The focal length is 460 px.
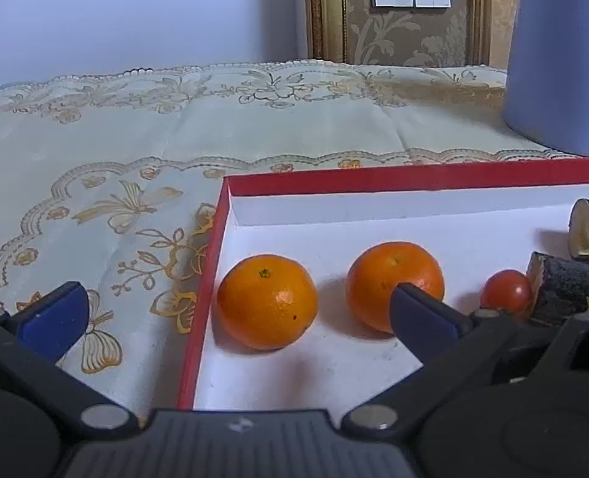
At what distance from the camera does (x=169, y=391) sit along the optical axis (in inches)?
7.29

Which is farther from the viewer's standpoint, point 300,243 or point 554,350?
point 300,243

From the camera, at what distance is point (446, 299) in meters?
0.23

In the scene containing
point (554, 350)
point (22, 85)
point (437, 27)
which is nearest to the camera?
point (554, 350)

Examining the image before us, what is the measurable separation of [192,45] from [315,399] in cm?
84.4

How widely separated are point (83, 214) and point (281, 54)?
0.72 m

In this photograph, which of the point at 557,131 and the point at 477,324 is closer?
the point at 477,324

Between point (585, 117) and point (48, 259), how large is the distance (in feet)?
1.47

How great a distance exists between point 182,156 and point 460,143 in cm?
24.7

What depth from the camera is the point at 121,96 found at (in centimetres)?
51.9

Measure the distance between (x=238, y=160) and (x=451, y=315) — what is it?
0.940 ft

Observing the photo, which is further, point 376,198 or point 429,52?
point 429,52

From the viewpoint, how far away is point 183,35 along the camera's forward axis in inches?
33.13

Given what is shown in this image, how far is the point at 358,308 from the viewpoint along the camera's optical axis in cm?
20.3

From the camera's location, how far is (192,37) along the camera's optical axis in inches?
33.43

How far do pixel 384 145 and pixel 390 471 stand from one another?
13.84 inches

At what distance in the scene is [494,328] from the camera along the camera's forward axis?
93mm

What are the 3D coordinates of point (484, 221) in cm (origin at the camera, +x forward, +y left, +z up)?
(28.1, -12.5, 0.8)

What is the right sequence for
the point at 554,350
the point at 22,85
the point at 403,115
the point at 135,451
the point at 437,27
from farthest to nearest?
1. the point at 437,27
2. the point at 22,85
3. the point at 403,115
4. the point at 554,350
5. the point at 135,451

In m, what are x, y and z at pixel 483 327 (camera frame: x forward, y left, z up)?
(0.094, -0.042, -0.020)

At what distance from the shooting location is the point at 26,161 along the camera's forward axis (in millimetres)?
376

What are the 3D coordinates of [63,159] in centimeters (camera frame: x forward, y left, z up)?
(37.7, 21.1, 6.9)

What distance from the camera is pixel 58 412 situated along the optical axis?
0.06m
